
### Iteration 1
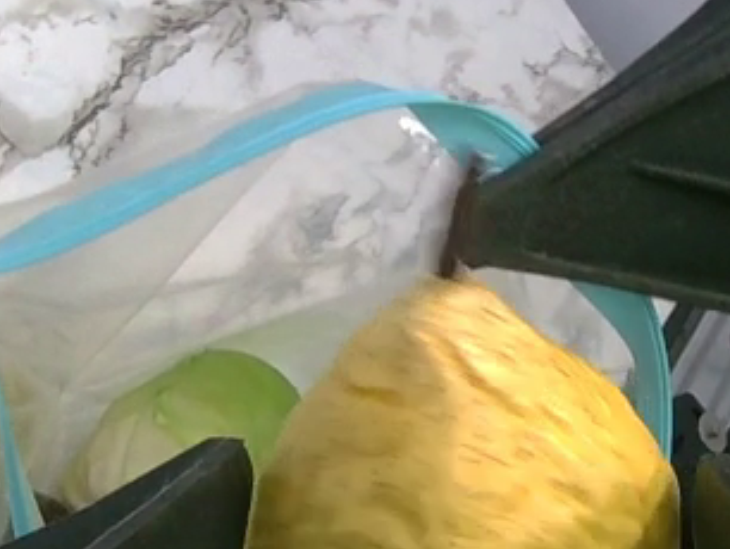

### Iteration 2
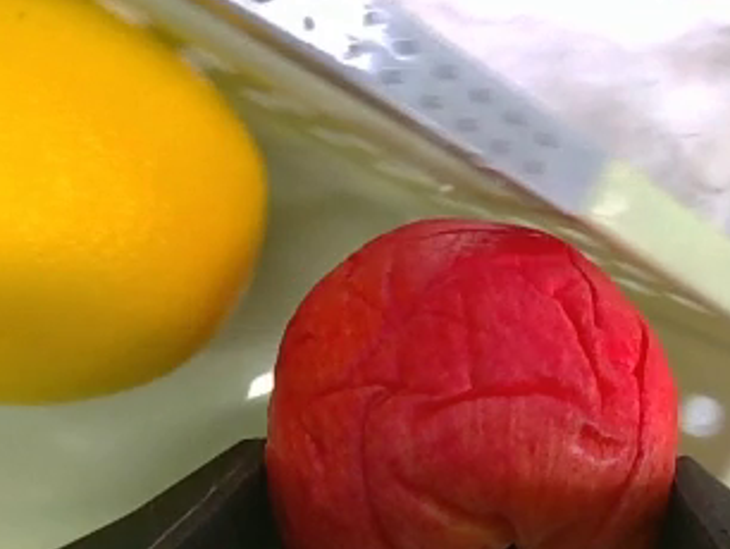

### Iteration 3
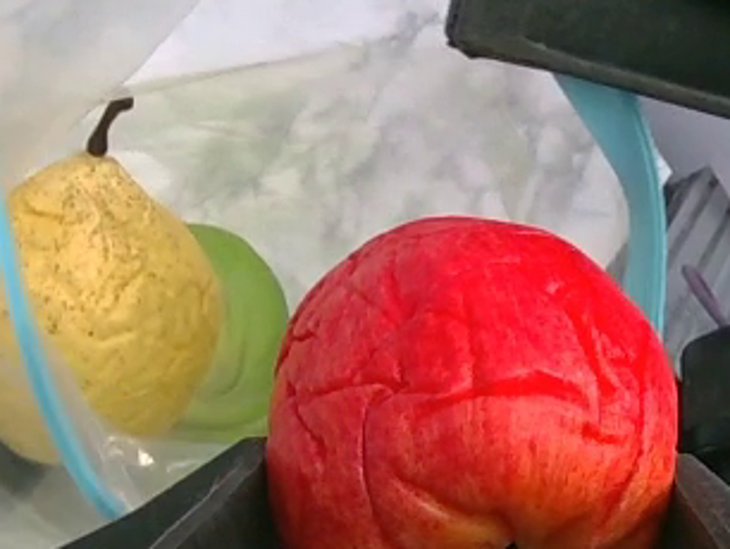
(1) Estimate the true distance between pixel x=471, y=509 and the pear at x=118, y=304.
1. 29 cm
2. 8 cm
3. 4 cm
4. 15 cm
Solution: 4.
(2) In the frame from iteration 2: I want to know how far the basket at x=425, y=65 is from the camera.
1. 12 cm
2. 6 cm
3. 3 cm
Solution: 1.
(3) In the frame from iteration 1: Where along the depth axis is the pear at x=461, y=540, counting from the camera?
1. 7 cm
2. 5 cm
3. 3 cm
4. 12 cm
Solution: 4.
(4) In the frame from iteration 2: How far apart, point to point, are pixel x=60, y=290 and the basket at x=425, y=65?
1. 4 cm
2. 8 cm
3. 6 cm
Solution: 3.
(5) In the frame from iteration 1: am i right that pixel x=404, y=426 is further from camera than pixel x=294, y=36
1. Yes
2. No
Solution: 2.
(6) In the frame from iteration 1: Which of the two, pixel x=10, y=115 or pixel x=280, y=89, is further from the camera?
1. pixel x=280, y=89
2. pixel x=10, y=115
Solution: 1.
